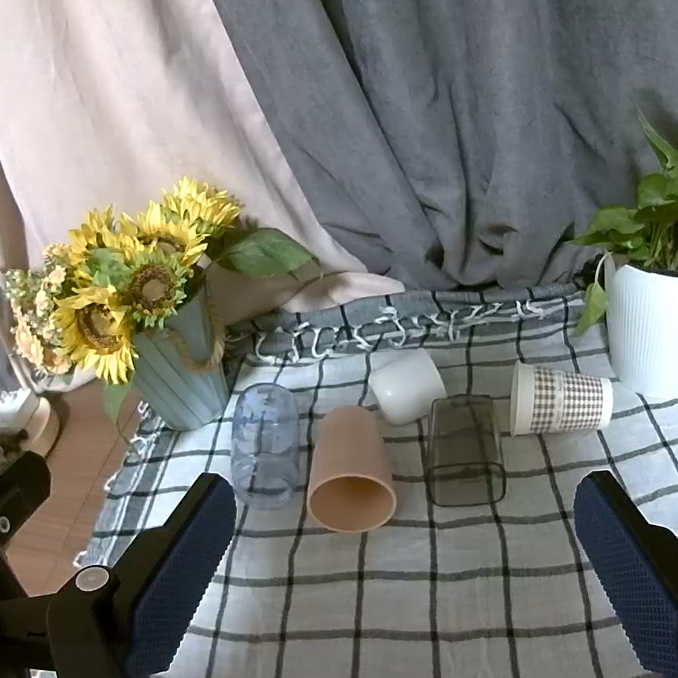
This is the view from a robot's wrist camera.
If the white potted plant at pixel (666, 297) were pushed directly away from the white cup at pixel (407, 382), would it move to the right or left in the image?
right
To move the white potted plant away from the middle of the image, do I slide it right or left?
right
